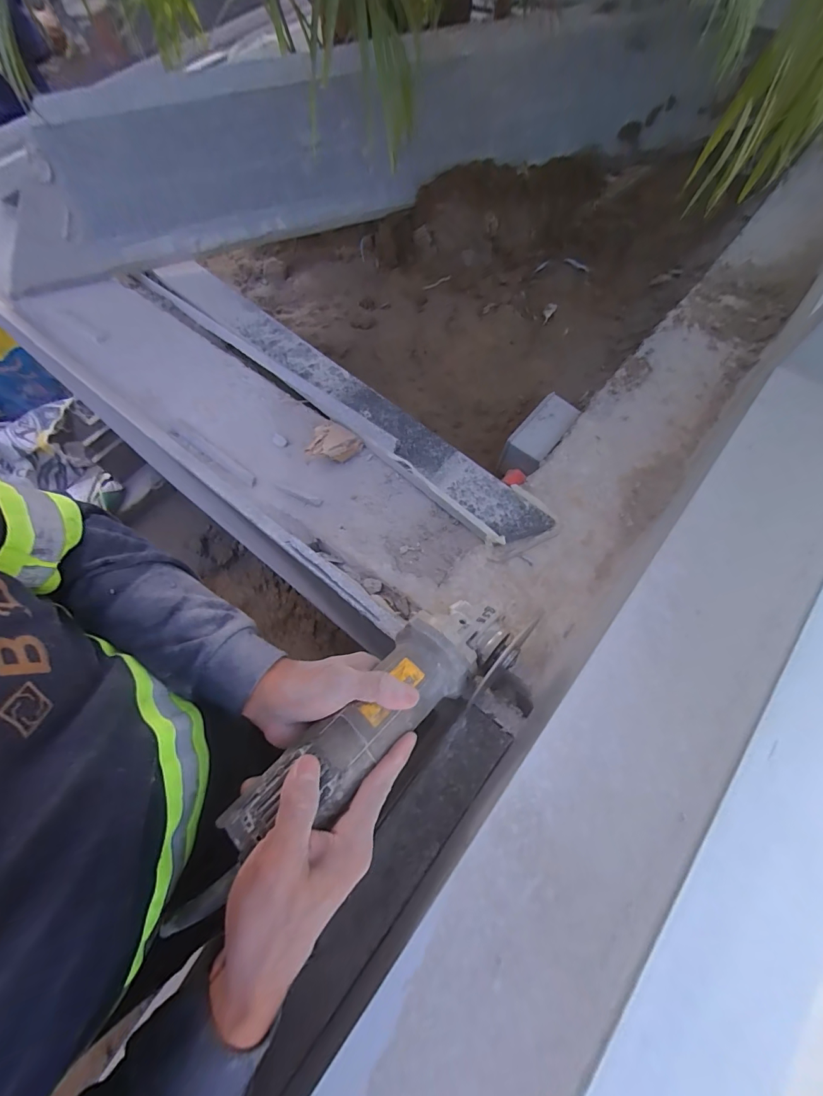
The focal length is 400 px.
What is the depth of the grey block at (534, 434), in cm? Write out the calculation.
Edge pixels: (562, 398), (499, 473)
Real span ≈ 14.1 cm
Span in the image = sqrt((562 - 499)^2 + (473 - 398)^2) = 98 px
Depth = focal length * real span / span in the image = 400 * 14.1 / 98 = 57.6 cm
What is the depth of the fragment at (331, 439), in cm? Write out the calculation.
Edge pixels: (314, 429), (361, 450)
Real span ≈ 6.6 cm
Span in the image = sqrt((361 - 314)^2 + (450 - 429)^2) = 51 px
Depth = focal length * real span / span in the image = 400 * 6.6 / 51 = 51.8 cm
